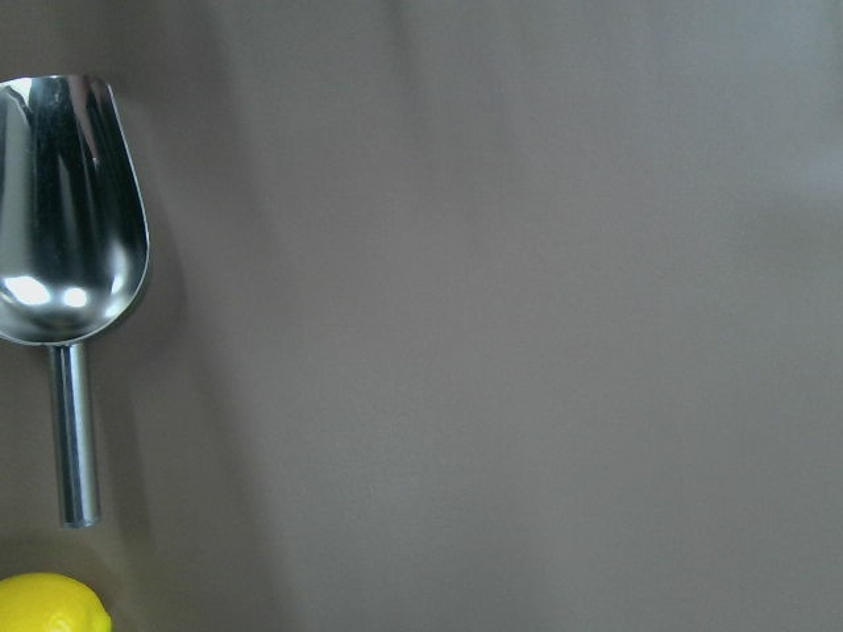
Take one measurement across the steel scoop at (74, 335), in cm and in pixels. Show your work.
True span ≈ 23.8 cm
Edge pixels: (74, 75), (74, 526)
Apparent span = 526 - 75 = 451 px
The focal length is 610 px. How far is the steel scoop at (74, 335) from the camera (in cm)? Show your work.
Depth = focal length · true span / apparent span = 610 · 23.8 / 451 = 32.2 cm
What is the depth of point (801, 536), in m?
0.42
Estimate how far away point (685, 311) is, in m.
0.39
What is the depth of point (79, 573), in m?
0.37
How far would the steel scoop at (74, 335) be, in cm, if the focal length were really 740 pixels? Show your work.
Depth = focal length · true span / apparent span = 740 · 23.8 / 451 = 39.1 cm
